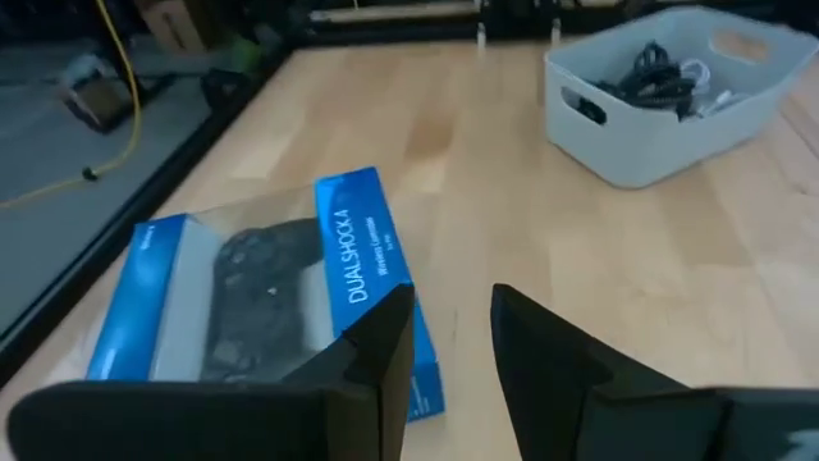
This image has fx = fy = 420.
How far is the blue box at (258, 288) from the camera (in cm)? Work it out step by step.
Actual size: about 17.4 cm
Endpoints: (103, 327), (401, 253)
Apparent size = sqrt((401 - 103)^2 + (327 - 253)^2) = 307 px
Distance = focal length * actual size / apparent size = 420 * 17.4 / 307 = 23.8 cm
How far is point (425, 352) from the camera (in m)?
0.202
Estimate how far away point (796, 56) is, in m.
0.356
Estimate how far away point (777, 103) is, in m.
0.368
